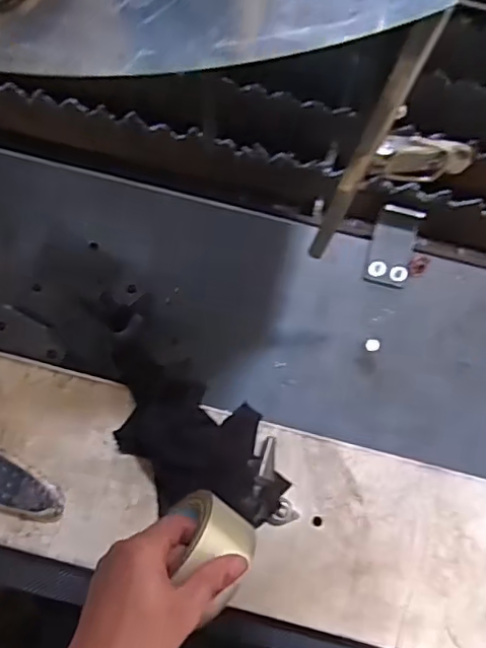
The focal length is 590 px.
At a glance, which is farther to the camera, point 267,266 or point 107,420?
point 267,266

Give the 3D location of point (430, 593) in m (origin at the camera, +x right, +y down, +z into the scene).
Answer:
(0.208, 0.303, 0.633)

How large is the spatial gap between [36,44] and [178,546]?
0.321 meters

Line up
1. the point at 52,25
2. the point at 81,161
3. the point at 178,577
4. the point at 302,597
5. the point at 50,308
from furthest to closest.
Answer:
the point at 81,161
the point at 50,308
the point at 302,597
the point at 178,577
the point at 52,25

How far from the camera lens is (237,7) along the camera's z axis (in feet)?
1.051

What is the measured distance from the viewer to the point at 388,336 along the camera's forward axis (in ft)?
2.406

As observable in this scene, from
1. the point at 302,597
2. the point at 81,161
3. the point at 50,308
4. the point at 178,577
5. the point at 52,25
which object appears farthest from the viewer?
the point at 81,161

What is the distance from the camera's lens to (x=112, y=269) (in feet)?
2.353

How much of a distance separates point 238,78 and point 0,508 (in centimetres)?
62.1

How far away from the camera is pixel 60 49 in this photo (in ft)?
1.031

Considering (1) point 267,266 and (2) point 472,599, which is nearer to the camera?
(2) point 472,599

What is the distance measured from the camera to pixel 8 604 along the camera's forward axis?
134.2 centimetres

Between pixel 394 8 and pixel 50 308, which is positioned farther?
pixel 50 308

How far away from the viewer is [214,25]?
0.318 metres

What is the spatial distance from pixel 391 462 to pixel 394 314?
0.182m

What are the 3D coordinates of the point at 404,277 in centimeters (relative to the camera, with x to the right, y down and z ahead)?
(19.3, -4.9, 75.6)

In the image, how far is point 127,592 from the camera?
0.353m

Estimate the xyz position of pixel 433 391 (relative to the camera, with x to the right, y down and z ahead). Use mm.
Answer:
(225, 88, 722)

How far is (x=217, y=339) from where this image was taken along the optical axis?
0.713m

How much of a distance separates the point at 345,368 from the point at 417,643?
0.322 metres

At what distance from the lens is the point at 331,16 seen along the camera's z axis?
32.2 cm

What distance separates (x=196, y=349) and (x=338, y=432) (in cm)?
19.7

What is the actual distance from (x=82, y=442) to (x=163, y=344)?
15.0cm
